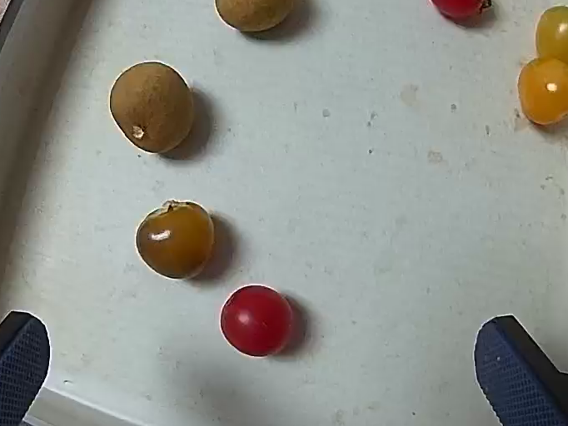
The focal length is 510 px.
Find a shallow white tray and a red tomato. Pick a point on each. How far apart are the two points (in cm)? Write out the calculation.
Shallow white tray: at (371, 169), depth ~ 15.8 cm
Red tomato: at (256, 315), depth ~ 13.5 cm
Gap across the image ~ 5.4 cm
Depth gap = 15.8 - 13.5 = 2.3 cm
Total distance = sqrt(gap across the image**2 + depth gap**2) = sqrt(5.4**2 + 2.3**2) = 5.9 cm
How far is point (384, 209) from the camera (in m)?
0.155
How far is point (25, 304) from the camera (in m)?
0.164
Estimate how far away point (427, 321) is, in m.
0.145
